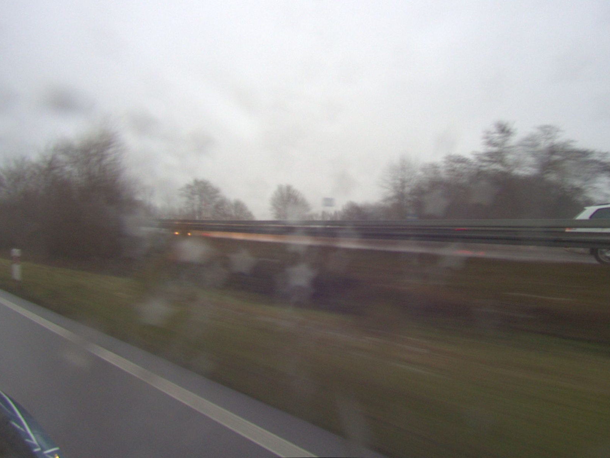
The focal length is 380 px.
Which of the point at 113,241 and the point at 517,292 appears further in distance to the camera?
the point at 113,241

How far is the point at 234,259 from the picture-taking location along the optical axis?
13066 mm

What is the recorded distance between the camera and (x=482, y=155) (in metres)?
43.2

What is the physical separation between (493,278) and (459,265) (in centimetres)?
99

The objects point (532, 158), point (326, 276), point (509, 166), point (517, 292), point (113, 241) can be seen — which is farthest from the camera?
point (509, 166)

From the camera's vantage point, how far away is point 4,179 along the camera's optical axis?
3635cm

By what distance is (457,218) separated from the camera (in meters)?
8.75

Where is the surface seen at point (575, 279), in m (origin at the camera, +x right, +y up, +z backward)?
(4.70, -0.85, -6.39)

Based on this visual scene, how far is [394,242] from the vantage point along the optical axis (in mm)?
9847

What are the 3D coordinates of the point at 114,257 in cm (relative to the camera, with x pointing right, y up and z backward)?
(-948, -138, -1942)

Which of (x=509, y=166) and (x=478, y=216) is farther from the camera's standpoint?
(x=509, y=166)

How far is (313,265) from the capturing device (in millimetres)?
10491

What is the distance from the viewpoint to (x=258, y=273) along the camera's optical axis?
11.0 metres

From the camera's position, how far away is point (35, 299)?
9.24 metres

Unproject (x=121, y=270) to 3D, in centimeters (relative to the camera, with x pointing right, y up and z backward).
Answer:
(-753, -165, -1602)

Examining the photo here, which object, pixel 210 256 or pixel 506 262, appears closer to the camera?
pixel 506 262

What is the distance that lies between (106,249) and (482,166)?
132 feet

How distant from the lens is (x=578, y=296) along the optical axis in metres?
5.92

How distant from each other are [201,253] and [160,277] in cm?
236

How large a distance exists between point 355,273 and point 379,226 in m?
1.79

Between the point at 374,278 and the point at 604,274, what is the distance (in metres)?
4.32

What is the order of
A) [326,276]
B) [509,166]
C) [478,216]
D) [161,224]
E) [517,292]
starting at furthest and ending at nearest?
[509,166], [161,224], [326,276], [478,216], [517,292]

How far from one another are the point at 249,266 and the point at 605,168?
4236 centimetres
